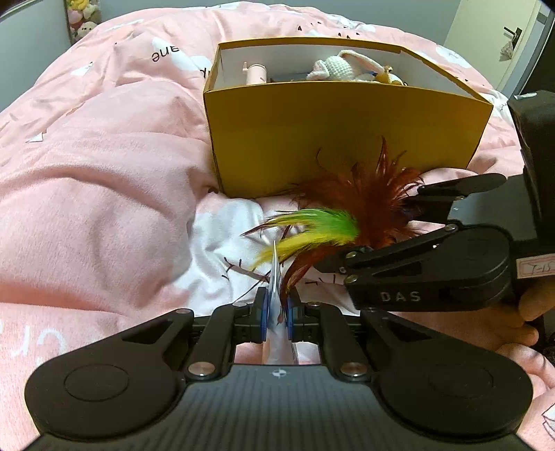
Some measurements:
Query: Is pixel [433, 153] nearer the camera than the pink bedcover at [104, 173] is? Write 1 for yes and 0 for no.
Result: 0
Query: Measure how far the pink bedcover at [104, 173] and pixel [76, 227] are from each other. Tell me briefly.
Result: 4.1 cm
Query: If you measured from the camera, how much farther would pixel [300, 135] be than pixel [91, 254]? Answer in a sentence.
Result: My estimate is 8.5 cm.
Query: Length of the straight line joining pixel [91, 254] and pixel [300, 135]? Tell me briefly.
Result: ~17.7 cm
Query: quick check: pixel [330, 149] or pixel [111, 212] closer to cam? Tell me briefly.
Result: Pixel [111, 212], I think.
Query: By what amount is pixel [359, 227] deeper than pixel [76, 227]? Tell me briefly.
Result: 6.8 cm behind.
